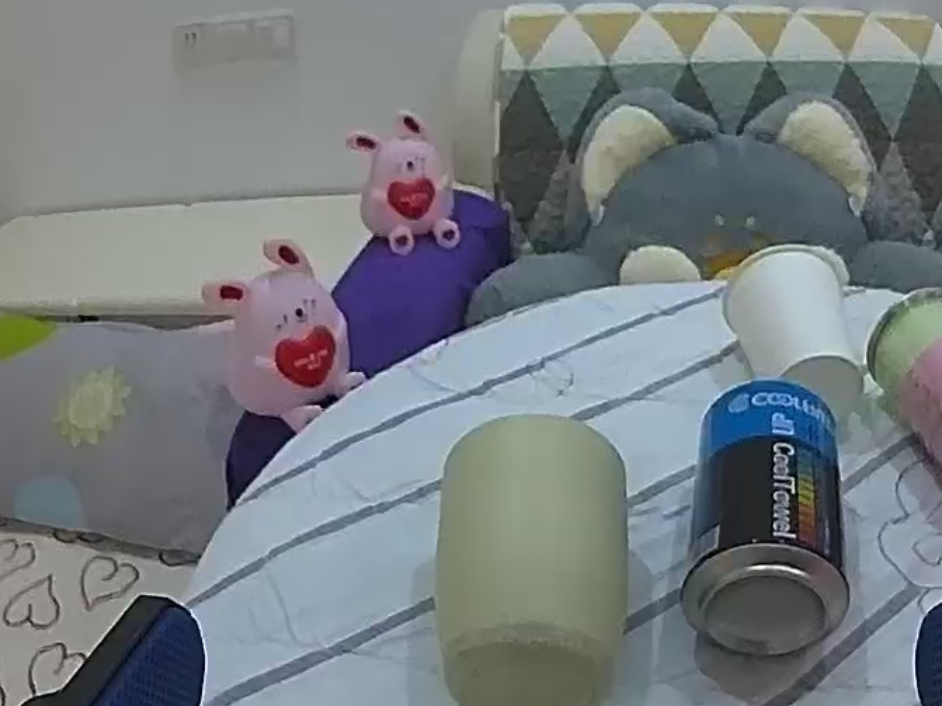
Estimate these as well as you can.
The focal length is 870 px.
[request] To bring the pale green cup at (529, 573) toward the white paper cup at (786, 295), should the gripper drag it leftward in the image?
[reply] No.
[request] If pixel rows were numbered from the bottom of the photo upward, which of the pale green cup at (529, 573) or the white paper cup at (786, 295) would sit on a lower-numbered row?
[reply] The pale green cup.
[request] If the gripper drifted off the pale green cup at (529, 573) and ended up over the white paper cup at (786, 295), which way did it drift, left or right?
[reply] Right.
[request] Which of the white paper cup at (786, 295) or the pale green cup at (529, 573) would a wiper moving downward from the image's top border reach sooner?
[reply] The white paper cup.
